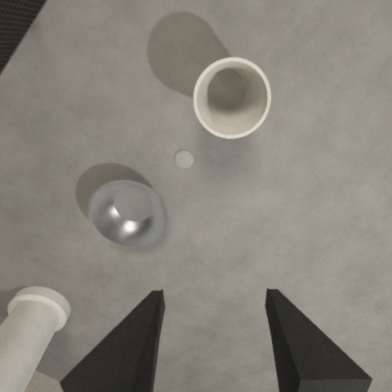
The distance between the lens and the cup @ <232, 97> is 323 millimeters.
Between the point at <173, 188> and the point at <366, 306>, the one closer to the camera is the point at <173, 188>.
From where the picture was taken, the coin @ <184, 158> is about 362 millimeters away.
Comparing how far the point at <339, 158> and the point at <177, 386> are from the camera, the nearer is the point at <339, 158>.
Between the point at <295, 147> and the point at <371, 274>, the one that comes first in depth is the point at <295, 147>.
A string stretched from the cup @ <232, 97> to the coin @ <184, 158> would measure 94 millimeters.
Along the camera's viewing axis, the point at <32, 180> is 387 millimeters out.
